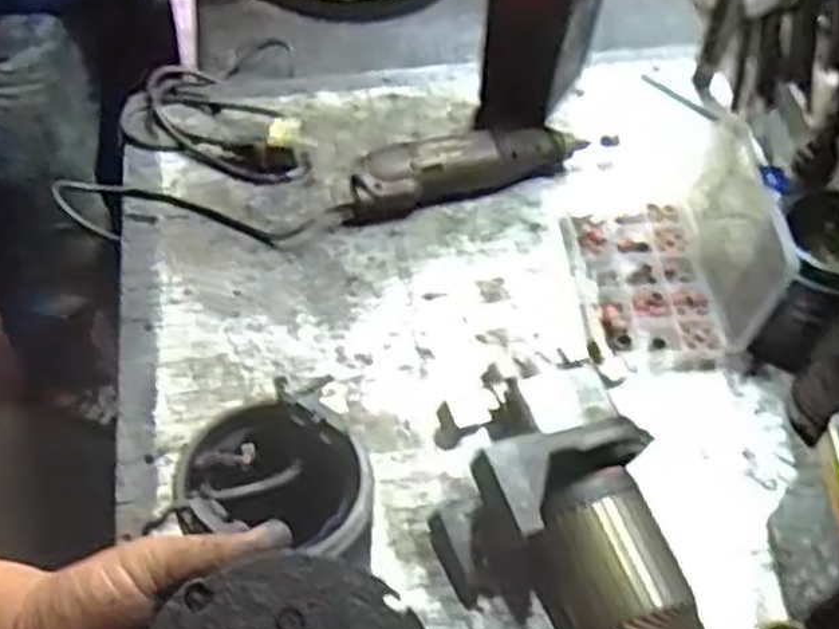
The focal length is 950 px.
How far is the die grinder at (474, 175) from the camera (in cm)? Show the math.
Endpoints: (339, 206), (580, 143)
Real size: about 21.8 cm
Size in the image = sqrt((580 - 339)^2 + (206 - 143)^2) = 249 px
Depth = focal length * real size / size in the image = 950 * 21.8 / 249 = 83.2 cm
